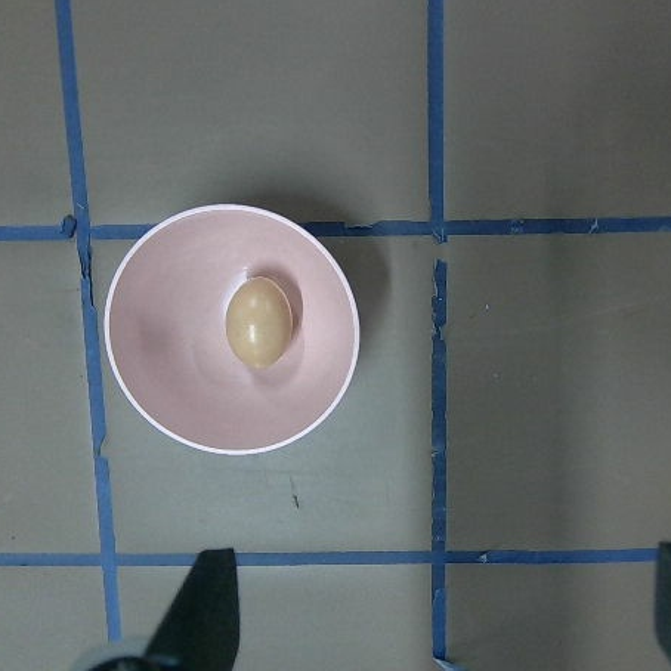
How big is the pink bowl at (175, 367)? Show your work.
Physical size ~ 14.8 cm
Edges: (105, 330), (358, 330)
Size in pixels = 358 - 105 = 253 px
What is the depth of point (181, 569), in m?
0.502
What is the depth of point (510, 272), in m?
0.465
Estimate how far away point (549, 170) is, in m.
0.453
